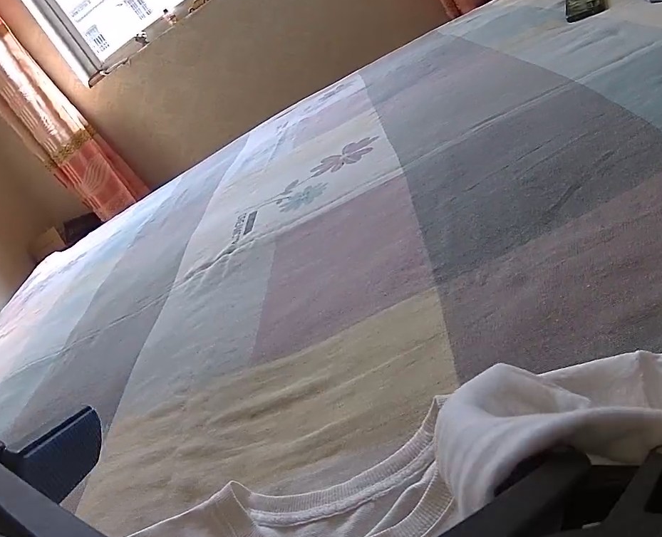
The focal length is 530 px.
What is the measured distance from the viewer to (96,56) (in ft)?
7.42

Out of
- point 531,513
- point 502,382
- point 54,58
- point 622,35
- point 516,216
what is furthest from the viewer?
point 54,58

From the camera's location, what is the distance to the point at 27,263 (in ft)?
7.57

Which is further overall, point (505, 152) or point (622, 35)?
point (622, 35)

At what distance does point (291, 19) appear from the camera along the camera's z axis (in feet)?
6.92

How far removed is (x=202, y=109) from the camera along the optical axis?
229.9 centimetres

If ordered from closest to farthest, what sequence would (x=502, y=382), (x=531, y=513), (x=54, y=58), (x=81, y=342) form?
(x=531, y=513) < (x=502, y=382) < (x=81, y=342) < (x=54, y=58)

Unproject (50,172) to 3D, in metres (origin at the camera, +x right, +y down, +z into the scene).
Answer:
(-1.390, -0.497, 2.372)

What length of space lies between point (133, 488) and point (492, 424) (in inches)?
14.81

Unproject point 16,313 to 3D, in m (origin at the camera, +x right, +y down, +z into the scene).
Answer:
(-0.842, 0.116, 1.245)

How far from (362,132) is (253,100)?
5.259 ft

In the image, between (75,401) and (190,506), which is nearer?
(190,506)

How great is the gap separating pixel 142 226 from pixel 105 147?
53.03 inches

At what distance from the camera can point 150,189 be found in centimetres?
246.1

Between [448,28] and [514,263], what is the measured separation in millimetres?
1061

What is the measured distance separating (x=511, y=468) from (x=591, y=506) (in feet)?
0.06

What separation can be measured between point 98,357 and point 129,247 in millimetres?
459

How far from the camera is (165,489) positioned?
0.37m

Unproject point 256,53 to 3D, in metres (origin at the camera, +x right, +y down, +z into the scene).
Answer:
(-0.307, -0.945, 2.184)

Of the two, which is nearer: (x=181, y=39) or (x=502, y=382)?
(x=502, y=382)

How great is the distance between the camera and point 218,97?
2273 millimetres

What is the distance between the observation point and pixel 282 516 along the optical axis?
0.985 ft

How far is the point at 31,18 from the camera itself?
2.04 metres
